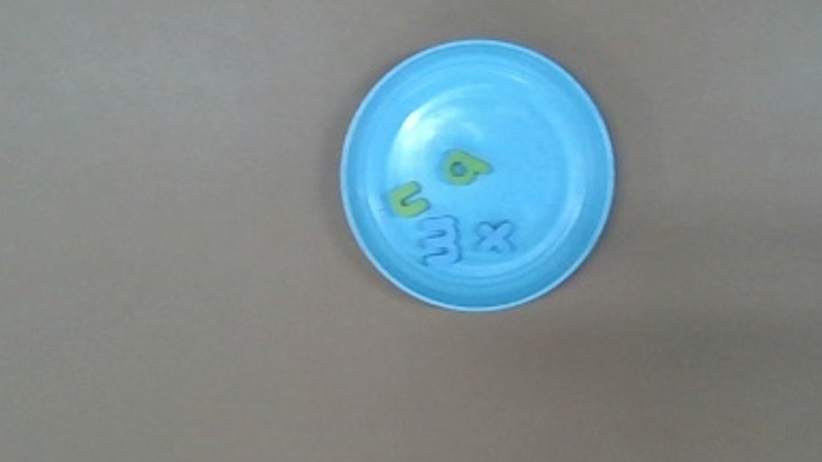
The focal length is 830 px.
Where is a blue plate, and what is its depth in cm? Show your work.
Location: (544, 135)
Opposite edges: (341, 176), (614, 176)
Size in the image = 614 - 341 = 273 px
Actual size ≈ 20.0 cm
Distance = focal length × actual size / size in the image = 830 × 20.0 / 273 = 60.8 cm
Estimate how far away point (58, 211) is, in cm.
63.2
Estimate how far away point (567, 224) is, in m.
0.624
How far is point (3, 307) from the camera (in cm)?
64.0
